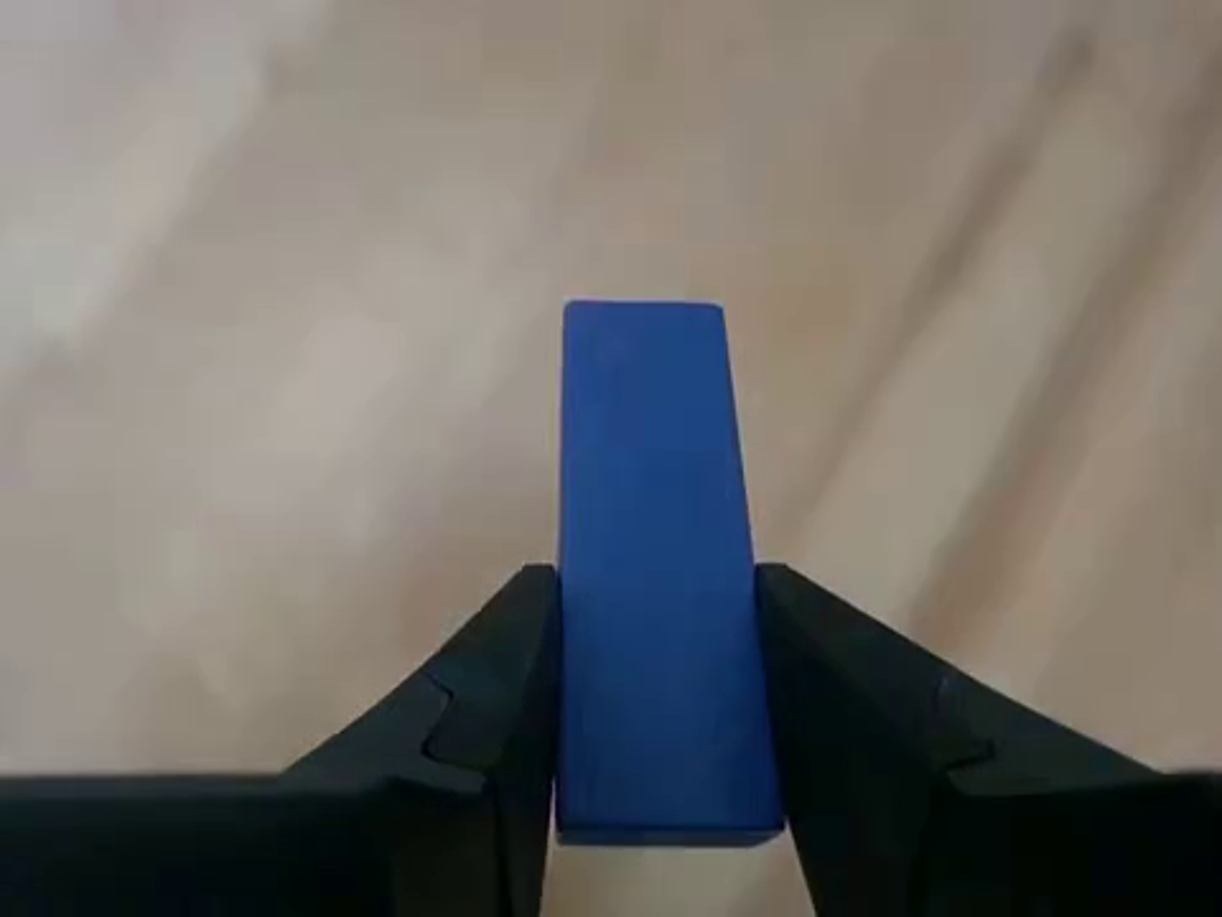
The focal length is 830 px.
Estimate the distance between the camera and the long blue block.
10.6 cm
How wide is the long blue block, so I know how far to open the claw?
2.4 cm
